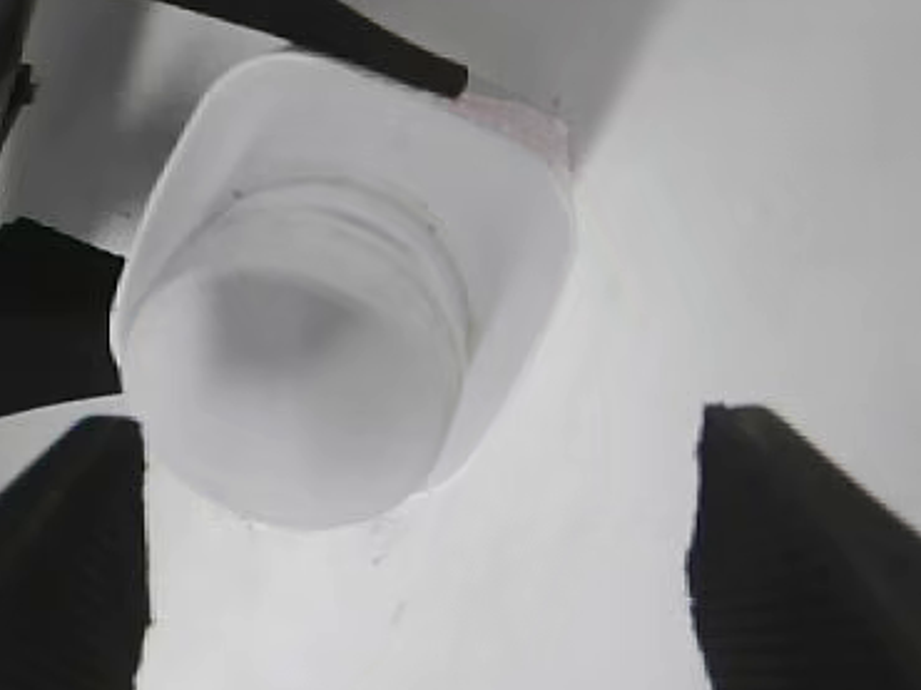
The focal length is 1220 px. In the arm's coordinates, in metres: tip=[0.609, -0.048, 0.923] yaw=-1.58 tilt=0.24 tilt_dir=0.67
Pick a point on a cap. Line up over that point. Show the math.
Cap: at (302, 374)
Going straight down, the gripper lands at: (431, 473)
Error right in the picture ≈ -0.013 m
Error up in the picture ≈ 0.011 m
Picture right, in the arm's axes = (cos(yaw), sin(yaw)) = (cos(-1.58), sin(-1.58)) = (-0.009, -1.000)
Picture up, in the arm's axes = (-sin(yaw), cos(yaw)) = (1.000, -0.009)
Move = error right × picture right + error up × picture up = -0.013 × (-0.009, -1.000) + 0.011 × (1.000, -0.009) = (0.011, 0.013) m
Target = tip + move = (0.609, -0.048) + (0.011, 0.013) = (0.620, -0.035) m
Distance to move = √(0.011² + 0.013²) = 0.017 m
Lined up to begin with (within 0.02 m)? 0.017 < 0.02, so yes
